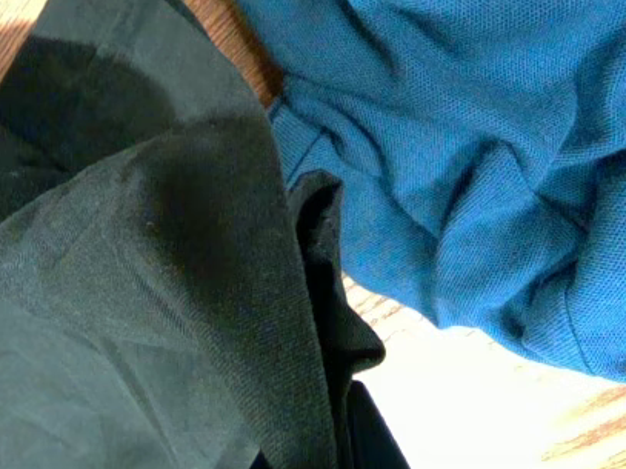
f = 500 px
<question>What depth would a depth sensor at the camera report for pixel (554,39)? Use mm.</question>
<answer>141</answer>
<question>Estimate how far from the lens pixel (223,37) is. Use mm.</question>
<answer>203</answer>
<question>Where along the depth axis is pixel (565,292), counting from the camera? Use mm.</question>
<answer>149</answer>
<question>How much distance separates the camera from pixel (496,131)? Use mm.</question>
<answer>149</answer>
